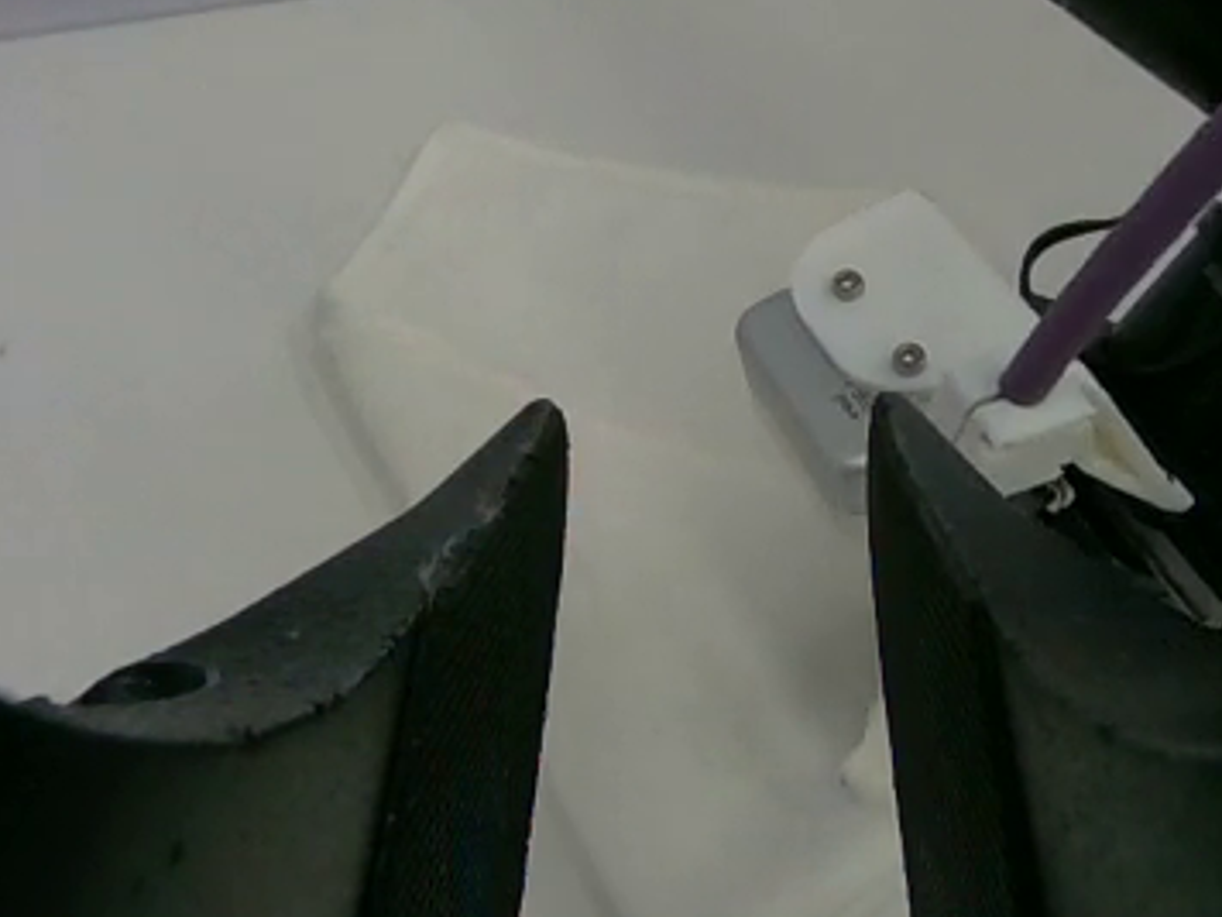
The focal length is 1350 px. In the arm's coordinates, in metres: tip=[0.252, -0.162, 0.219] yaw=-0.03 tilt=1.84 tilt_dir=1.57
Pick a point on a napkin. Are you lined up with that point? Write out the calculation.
Napkin: at (578, 269)
Going straight down, the gripper lands: below the picture
Gap right in the picture ~ -0.035 m
Gap up in the picture ~ 0.280 m
Picture right, in the arm's axes = (cos(yaw), sin(yaw)) = (cos(-0.03), sin(-0.03)) = (1.000, -0.030)
Picture up, in the arm's axes = (-sin(yaw), cos(yaw)) = (0.030, 1.000)
Move = gap right * picture right + gap up * picture up = -0.035 * (1.000, -0.030) + 0.280 * (0.030, 1.000) = (-0.027, 0.281) m
New position = tip + move = (0.252, -0.162) + (-0.027, 0.281) = (0.225, 0.119) m
Length of the move = sqrt((-0.027)**2 + 0.281**2) = 0.282 m
Lined up (within 0.02 m)? 0.282 >= 0.02, so no
